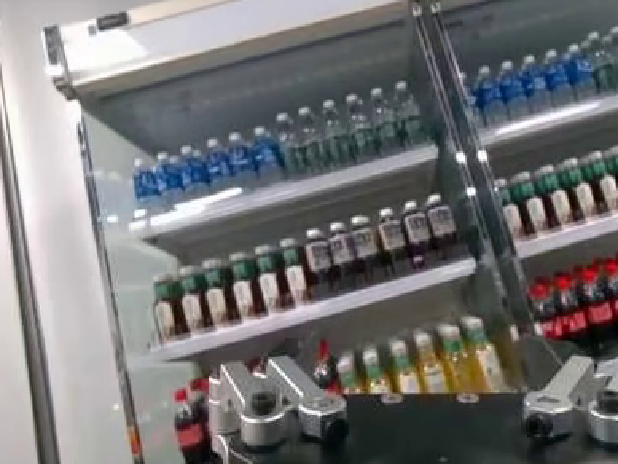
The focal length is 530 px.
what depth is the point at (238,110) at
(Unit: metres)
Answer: 1.75 m
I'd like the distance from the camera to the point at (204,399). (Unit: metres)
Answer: 1.45 m
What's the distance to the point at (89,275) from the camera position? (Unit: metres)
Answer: 2.18 m
